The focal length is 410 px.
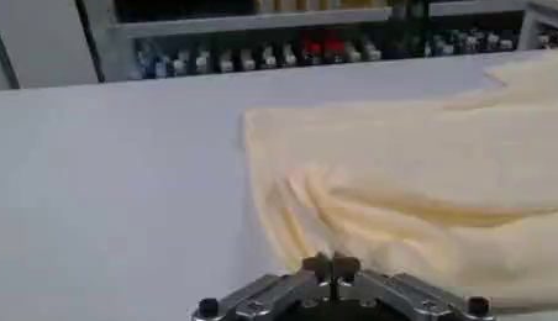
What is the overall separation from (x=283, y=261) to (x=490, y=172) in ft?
0.666

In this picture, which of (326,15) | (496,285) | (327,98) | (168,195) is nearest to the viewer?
(496,285)

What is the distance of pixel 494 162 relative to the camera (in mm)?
356

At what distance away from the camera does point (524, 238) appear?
0.863ft

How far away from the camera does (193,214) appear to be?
319mm

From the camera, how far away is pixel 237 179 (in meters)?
0.357

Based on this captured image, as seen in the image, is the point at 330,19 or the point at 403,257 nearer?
the point at 403,257

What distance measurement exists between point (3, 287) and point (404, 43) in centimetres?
127.9

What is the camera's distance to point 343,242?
0.277 meters

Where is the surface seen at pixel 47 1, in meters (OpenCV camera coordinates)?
(-0.977, -0.672, 1.788)

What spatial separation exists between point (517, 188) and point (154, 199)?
296 millimetres

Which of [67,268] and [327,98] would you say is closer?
[67,268]

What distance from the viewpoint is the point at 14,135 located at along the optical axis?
46.4 centimetres

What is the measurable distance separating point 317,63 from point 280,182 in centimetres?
108.6

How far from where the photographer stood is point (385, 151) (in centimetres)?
38.2

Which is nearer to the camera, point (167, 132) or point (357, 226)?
point (357, 226)

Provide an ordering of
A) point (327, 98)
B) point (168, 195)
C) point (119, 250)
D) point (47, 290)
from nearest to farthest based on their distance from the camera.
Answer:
point (47, 290), point (119, 250), point (168, 195), point (327, 98)

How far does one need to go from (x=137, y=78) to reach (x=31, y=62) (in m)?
0.862

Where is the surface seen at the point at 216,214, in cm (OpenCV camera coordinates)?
(-4.7, 4.1, 31.7)

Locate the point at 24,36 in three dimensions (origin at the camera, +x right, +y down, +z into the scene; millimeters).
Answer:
(-1105, -540, 1842)

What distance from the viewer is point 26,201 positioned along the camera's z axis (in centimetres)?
34.8

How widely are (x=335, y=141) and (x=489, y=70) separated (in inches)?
11.81

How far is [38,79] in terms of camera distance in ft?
6.350
